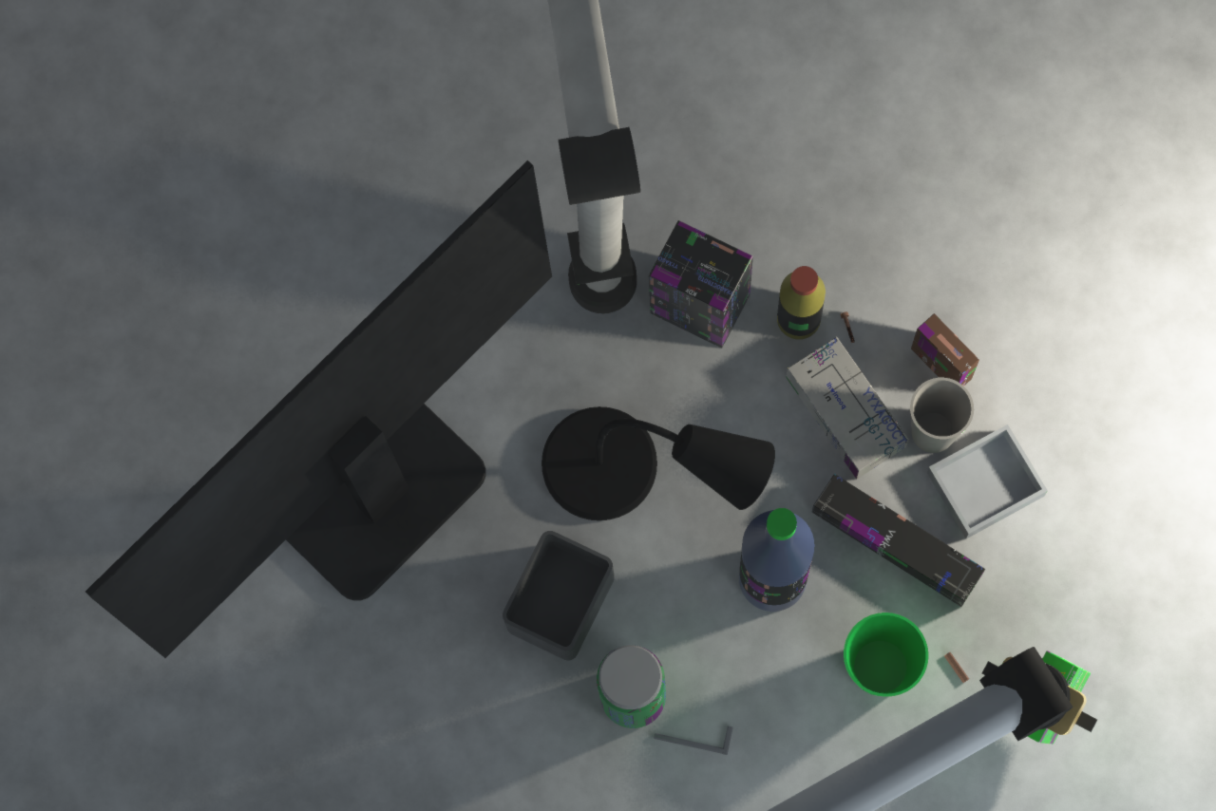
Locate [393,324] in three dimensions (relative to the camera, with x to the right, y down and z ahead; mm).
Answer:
(-209, -79, 2569)

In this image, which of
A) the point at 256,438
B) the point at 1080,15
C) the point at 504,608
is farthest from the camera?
the point at 1080,15

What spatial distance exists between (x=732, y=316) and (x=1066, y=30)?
540 millimetres

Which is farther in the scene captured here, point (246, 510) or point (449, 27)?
point (449, 27)

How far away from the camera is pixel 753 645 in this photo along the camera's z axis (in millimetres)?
2928

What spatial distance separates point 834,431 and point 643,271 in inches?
11.71

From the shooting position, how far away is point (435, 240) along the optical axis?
3058 mm

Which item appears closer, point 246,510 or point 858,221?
point 246,510

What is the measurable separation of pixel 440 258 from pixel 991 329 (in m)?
0.769

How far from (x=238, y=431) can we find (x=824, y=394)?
66.7 cm

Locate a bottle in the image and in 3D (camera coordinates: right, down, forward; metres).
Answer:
(801, 303), at (0.213, -0.112, 2.898)

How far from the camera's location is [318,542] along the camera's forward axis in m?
2.962

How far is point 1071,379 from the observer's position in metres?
2.993

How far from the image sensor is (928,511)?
116.54 inches

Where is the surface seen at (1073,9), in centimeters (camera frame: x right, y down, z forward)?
(54.9, -46.7, 310.6)

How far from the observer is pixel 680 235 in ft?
9.495

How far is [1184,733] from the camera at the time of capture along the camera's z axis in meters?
2.889

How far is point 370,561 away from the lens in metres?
2.955
